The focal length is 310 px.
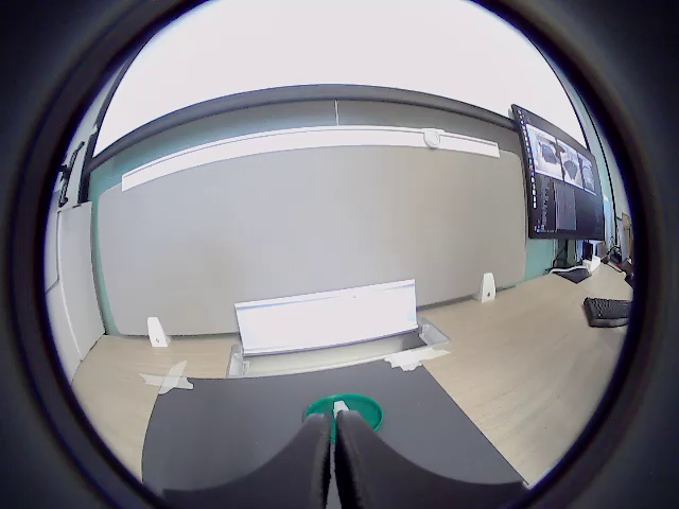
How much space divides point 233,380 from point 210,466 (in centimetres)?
19.1

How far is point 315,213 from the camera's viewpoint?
49.1 cm

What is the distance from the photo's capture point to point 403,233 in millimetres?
531

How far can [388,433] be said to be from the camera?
0.262 meters

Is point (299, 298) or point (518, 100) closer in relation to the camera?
point (299, 298)

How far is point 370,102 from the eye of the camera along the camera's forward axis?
492 millimetres

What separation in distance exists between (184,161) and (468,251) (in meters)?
0.579

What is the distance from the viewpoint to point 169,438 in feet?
0.683

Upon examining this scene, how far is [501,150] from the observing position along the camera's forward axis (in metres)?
0.570

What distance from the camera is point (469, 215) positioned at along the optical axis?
55.7cm

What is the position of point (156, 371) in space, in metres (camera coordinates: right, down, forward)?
(-0.313, 0.183, 0.358)

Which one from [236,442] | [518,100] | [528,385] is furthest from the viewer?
[518,100]

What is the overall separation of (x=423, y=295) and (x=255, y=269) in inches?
12.35

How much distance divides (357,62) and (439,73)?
19.6 centimetres

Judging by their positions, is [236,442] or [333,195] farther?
[333,195]

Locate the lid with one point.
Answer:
(366, 411)

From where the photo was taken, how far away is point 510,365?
33.6 centimetres

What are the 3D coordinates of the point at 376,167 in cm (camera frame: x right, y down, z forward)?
(5.8, -16.6, 49.9)
